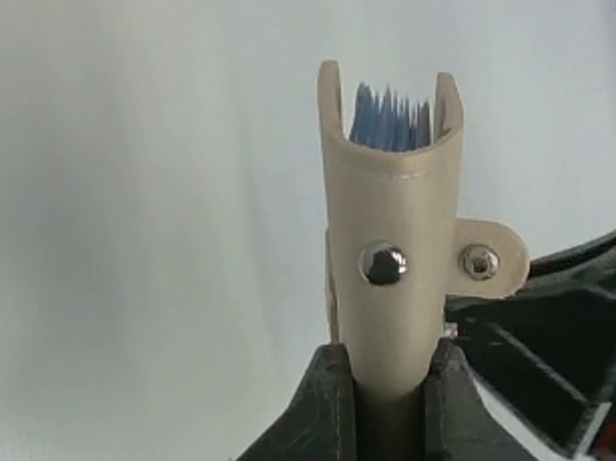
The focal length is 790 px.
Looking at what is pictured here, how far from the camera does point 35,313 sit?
313mm

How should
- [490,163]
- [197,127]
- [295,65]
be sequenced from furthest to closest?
[490,163], [295,65], [197,127]

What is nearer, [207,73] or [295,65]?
[207,73]

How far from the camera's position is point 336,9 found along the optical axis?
1.525 feet

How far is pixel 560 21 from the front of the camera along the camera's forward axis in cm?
66.6

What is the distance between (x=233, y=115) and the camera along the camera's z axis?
39.8 cm

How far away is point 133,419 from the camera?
1.089ft

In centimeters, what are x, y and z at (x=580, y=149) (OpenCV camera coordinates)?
(23.2, -6.9, 65.0)

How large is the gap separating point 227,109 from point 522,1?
337 millimetres

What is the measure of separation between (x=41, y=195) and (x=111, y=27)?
8.6 centimetres

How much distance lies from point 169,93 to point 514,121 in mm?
304

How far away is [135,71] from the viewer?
0.36 m

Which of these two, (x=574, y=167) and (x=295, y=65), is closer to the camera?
(x=295, y=65)

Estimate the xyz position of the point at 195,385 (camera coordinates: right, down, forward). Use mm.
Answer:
(-50, 70, 355)

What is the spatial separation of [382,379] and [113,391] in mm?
233

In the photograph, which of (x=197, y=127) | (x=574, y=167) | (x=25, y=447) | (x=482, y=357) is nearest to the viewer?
(x=482, y=357)

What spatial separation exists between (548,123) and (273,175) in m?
0.30

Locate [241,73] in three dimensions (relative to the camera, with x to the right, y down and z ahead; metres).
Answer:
(-0.033, -0.079, 0.407)

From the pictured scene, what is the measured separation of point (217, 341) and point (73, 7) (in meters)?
0.16

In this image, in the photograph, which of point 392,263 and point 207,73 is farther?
point 207,73

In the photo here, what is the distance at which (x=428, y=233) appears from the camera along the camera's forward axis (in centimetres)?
10.9

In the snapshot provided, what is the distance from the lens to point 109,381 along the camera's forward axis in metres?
0.33

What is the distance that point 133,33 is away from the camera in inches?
14.46
